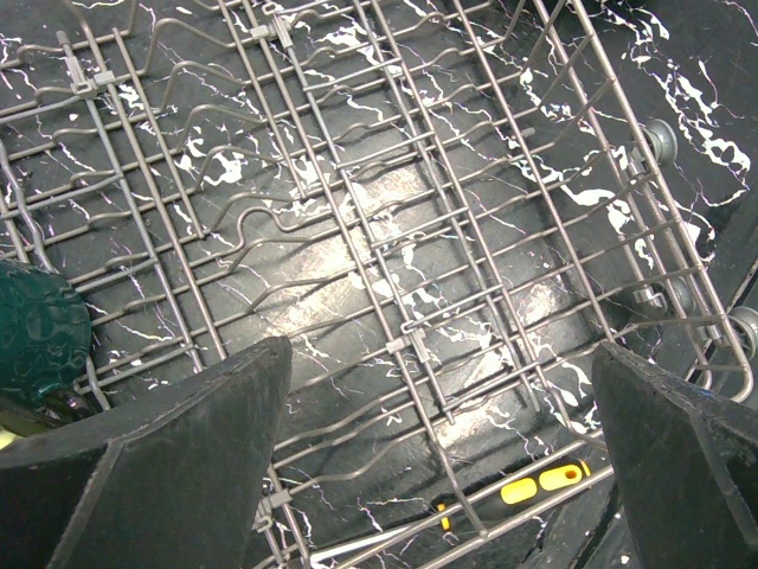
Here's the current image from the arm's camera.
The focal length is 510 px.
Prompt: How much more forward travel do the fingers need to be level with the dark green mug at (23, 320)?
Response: 58 mm.

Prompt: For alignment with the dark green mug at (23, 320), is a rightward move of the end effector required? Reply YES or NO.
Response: NO.

